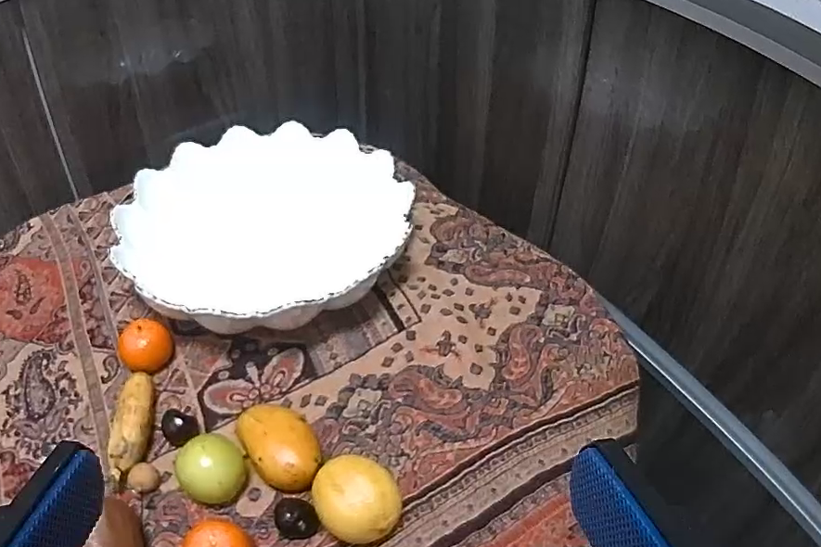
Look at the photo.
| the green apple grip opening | 5.0 centimetres |
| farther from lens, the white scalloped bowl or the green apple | the white scalloped bowl |
